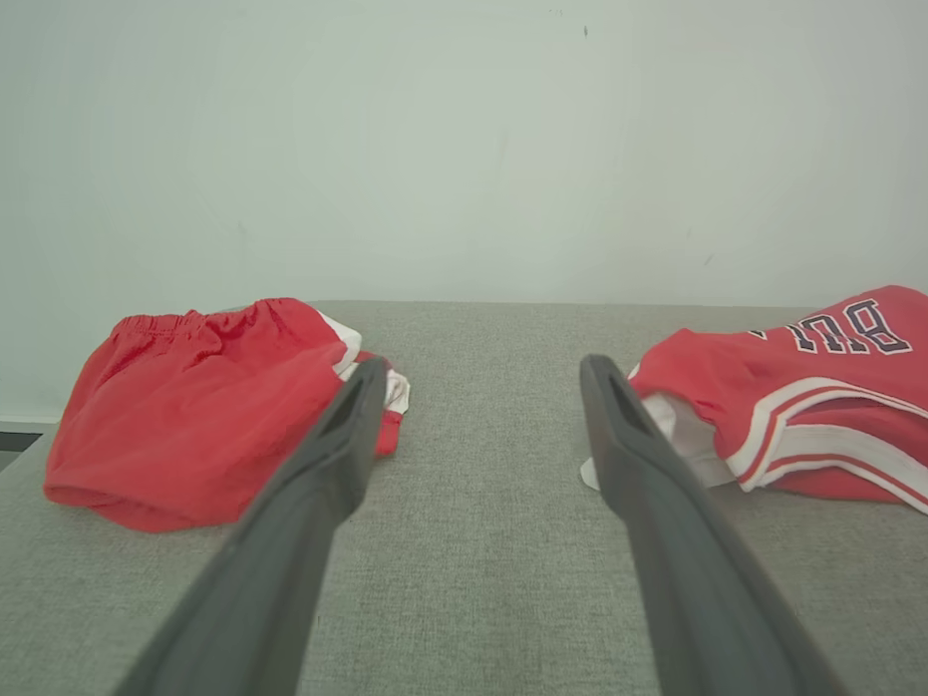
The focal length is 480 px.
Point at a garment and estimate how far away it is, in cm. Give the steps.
Position in the image: (204, 388)
Edge pixels: (102, 515), (275, 299)
Size in the image = sqrt((275 - 102)^2 + (515 - 299)^2) = 277 px
True size ≈ 17.9 cm
Depth = focal length * true size / size in the image = 480 * 17.9 / 277 = 31.0 cm
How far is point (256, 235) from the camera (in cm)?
59.5
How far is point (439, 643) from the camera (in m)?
0.190
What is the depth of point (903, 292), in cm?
34.8
